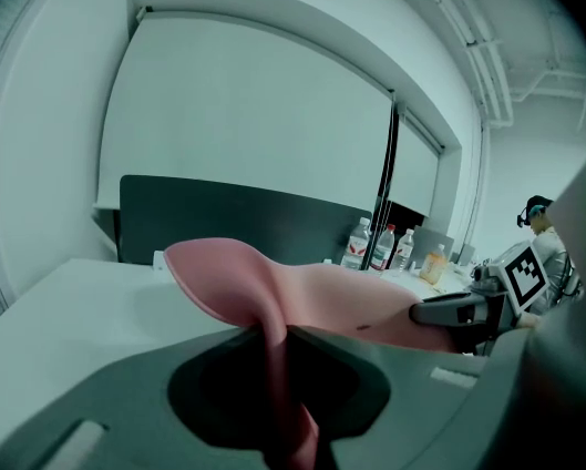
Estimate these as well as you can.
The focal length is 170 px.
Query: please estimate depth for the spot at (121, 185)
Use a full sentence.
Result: The z-distance from the camera to the spot at (121, 185) is 28.0 centimeters.
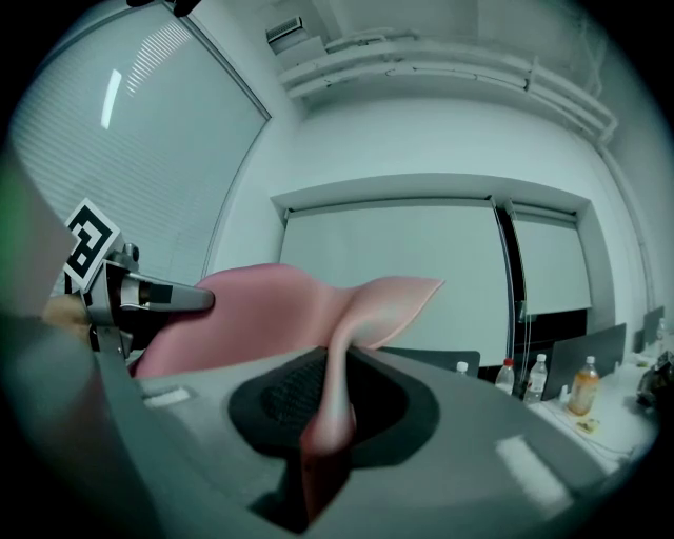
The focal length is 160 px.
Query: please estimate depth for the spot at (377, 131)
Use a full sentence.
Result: The z-distance from the camera to the spot at (377, 131) is 83.8 centimeters.
